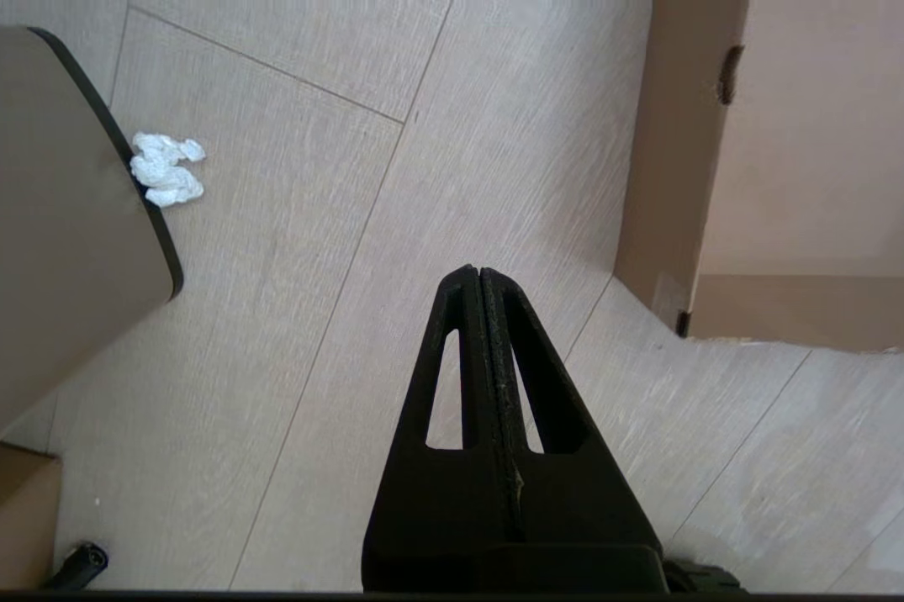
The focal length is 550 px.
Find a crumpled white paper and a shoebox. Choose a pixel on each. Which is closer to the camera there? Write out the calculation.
Crumpled white paper: pixel (162, 167), depth ≈ 39.8 cm
Shoebox: pixel (667, 167), depth ≈ 35.4 cm
Depths: 35.4 < 39.8
Closer to the camera: shoebox
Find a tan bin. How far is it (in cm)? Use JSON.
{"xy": [2, 244], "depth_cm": 27.9}
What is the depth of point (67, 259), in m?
0.321
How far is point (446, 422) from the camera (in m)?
0.504
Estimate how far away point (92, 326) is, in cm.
32.8
